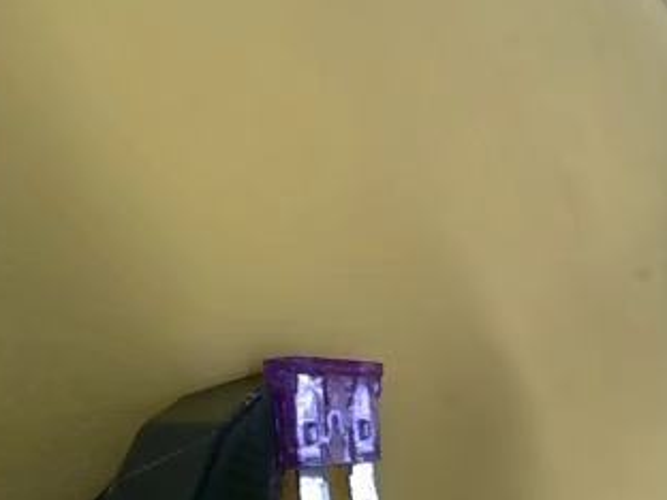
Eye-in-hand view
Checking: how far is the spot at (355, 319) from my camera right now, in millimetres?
From where the picture was taken, the spot at (355, 319) is about 111 mm away.
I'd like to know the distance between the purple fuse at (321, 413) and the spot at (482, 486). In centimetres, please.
In the real scene, the purple fuse at (321, 413) and the spot at (482, 486) are separated by 4 cm, point to point.
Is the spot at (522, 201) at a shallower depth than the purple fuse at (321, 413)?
No.
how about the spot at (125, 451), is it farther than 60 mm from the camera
Yes.
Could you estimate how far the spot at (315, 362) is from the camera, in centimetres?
Relative to the camera, the spot at (315, 362) sits at a depth of 10 cm.
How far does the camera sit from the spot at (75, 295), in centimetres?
From where the picture was taken, the spot at (75, 295) is about 9 cm away.
